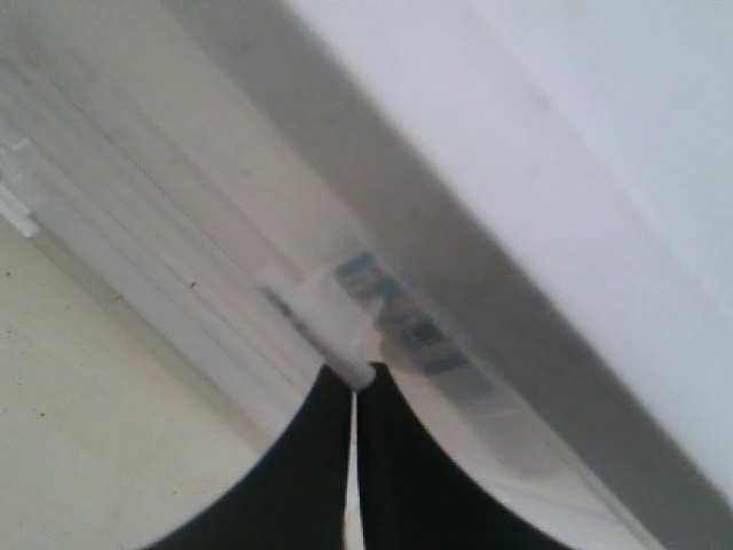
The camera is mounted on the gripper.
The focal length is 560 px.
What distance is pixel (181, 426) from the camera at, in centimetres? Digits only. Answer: 25.9
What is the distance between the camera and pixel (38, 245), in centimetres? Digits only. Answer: 25.0
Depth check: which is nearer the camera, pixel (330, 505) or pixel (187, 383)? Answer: pixel (330, 505)
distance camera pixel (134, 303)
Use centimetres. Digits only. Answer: 26.1
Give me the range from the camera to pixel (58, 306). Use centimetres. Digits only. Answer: 24.8
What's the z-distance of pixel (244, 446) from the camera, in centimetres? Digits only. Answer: 26.9
